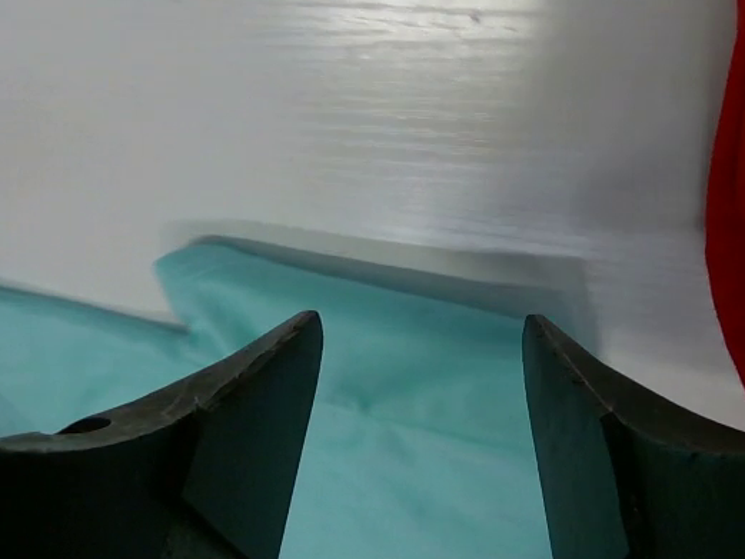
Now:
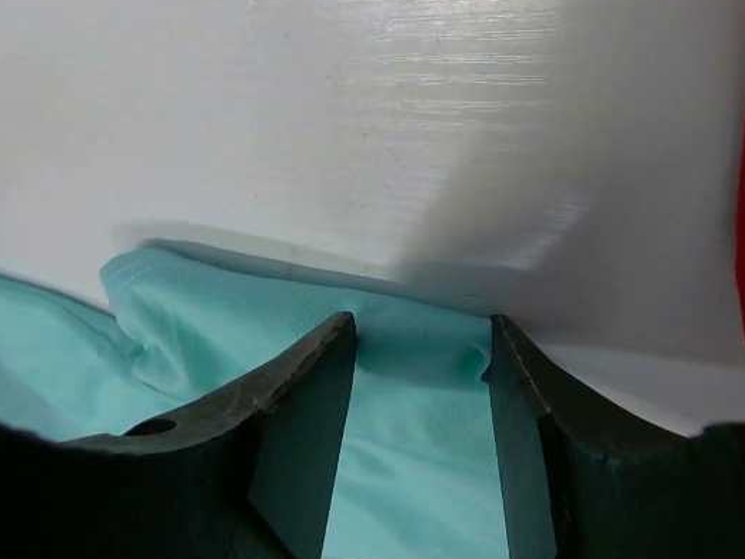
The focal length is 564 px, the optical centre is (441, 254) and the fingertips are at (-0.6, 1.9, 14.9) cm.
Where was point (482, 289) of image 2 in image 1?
[497, 284]
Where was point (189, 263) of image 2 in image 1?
[251, 259]
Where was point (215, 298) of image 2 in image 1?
[274, 292]
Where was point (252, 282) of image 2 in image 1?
[312, 279]
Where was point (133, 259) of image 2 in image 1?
[190, 255]
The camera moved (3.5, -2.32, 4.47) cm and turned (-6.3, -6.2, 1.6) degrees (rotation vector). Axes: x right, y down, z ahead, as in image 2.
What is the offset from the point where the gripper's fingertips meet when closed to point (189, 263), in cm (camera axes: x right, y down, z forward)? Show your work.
Same point in image 1: (251, 259)
Lens distortion: small
Corrected for the turn = (251, 259) rotated by (6.3, 6.2, -1.6) degrees = (316, 202)
Parallax in x = 316 - 189 = 127 px
Pixels from centre = 316 - 441 = -125 px
Depth = (focal length × move right - pixels from centre × move ahead) / parallax = (564 × 3.5 - (-125) × 4.47) / 127 = (1974 - (-558.75)) / 127 = 2532.75 / 127 = 19.9 cm
Right of the camera = (x - centre x) × depth / focal length = (189 - 441) × 19.9 / 564 = -8.9 cm
Down from the camera = (y - centre y) × depth / focal length = (263 - 254) × 19.9 / 564 = 0.3 cm
Offset = (right, down, depth) - fingertips = (-8.9, 0.3, 19.9) - (-0.6, 1.9, 14.9) = (-8.3, -1.6, 5.0) cm
Between the fingers? no
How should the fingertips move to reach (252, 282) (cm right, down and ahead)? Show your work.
Same point in image 1: (312, 279)
Lens distortion: small
Corrected for the turn = (312, 279) rotated by (6.3, 6.2, -1.6) degrees = (375, 220)
Parallax in x = 375 - 252 = 123 px
Pixels from centre = 375 - 441 = -66 px
Depth = (focal length × move right - pixels from centre × move ahead) / parallax = (564 × 3.5 - (-66) × 4.47) / 123 = (1974 - (-295.02)) / 123 = 2269.02 / 123 = 18.4 cm
Right of the camera = (x - centre x) × depth / focal length = (252 - 441) × 18.4 / 564 = -6.2 cm
Down from the camera = (y - centre y) × depth / focal length = (282 - 254) × 18.4 / 564 = 0.9 cm
Offset = (right, down, depth) - fingertips = (-6.2, 0.9, 18.4) - (-0.6, 1.9, 14.9) = (-5.6, -1.0, 3.5) cm
Between the fingers? no
